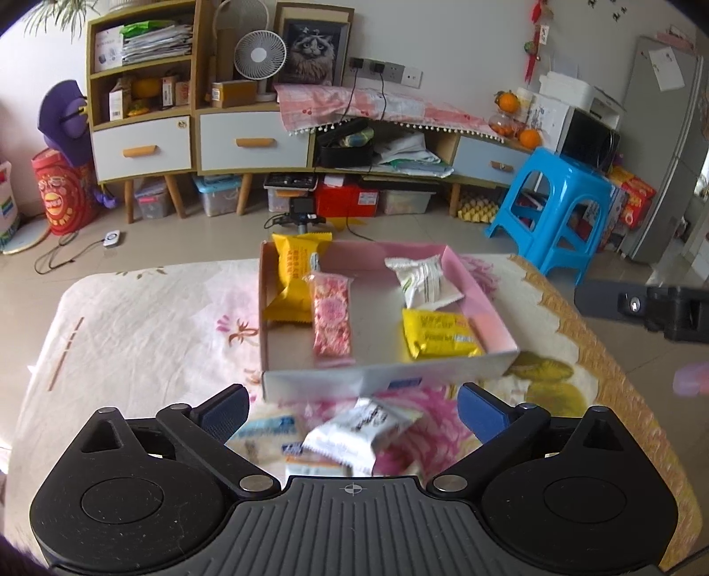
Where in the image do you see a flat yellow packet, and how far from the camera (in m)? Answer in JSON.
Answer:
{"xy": [439, 335], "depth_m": 0.336}

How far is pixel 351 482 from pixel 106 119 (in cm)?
126.5

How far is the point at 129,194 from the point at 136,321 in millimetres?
942

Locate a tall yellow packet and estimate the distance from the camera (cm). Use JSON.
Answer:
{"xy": [295, 275], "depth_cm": 34.0}

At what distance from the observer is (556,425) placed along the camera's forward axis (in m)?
0.082

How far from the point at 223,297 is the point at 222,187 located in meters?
0.848

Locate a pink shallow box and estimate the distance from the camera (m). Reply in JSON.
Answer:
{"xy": [390, 379], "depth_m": 0.280}

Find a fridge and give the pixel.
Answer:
[665, 146]

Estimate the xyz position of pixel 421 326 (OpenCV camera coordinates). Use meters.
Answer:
(0.069, 0.021, 0.342)

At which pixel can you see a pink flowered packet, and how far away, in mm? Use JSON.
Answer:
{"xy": [330, 315], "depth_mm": 313}

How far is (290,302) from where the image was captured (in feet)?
1.099

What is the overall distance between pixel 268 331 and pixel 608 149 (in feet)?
5.796

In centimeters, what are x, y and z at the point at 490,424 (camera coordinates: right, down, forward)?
(4.8, 4.1, 10.4)

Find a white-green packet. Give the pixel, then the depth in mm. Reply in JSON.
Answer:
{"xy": [423, 284], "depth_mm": 375}

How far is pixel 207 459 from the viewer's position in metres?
0.066

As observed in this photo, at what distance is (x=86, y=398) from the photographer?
0.236 meters

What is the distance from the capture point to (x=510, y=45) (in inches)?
40.65

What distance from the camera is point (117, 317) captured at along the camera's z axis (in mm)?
315

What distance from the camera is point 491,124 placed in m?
1.234

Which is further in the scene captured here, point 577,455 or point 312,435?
point 312,435

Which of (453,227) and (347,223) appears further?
(453,227)

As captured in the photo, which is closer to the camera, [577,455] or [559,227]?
[577,455]

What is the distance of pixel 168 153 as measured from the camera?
85.9 cm
